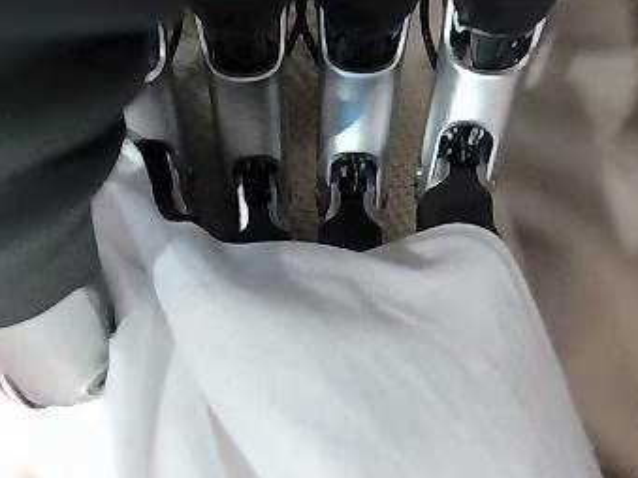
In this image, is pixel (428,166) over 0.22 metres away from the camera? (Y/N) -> N
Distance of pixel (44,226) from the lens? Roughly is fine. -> 0.07 metres
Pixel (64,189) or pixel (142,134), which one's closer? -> pixel (64,189)
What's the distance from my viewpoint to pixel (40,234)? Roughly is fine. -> 0.07 metres
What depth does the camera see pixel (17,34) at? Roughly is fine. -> 0.05 metres
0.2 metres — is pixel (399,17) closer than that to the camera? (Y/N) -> Y
